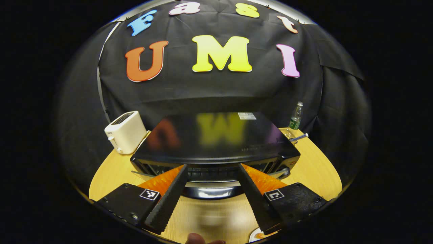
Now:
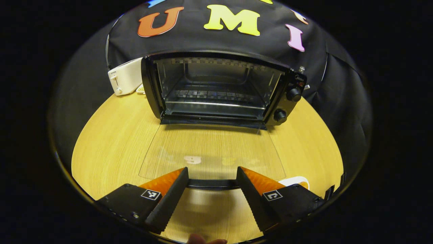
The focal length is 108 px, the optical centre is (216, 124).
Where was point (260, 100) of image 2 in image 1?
hidden
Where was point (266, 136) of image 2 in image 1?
hidden
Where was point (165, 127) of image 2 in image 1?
hidden
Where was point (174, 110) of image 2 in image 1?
hidden
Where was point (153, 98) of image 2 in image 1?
hidden
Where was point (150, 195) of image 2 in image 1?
on the gripper
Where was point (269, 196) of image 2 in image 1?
on the gripper
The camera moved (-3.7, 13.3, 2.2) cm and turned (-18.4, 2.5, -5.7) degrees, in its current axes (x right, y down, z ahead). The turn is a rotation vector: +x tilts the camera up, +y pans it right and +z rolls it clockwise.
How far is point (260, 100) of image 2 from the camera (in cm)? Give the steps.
Same point in image 1: hidden, so can't triangulate
Depth by eye ≈ 24.4 cm
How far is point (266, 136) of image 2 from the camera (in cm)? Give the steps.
Same point in image 1: hidden, so can't triangulate
Depth by eye ≈ 25.0 cm
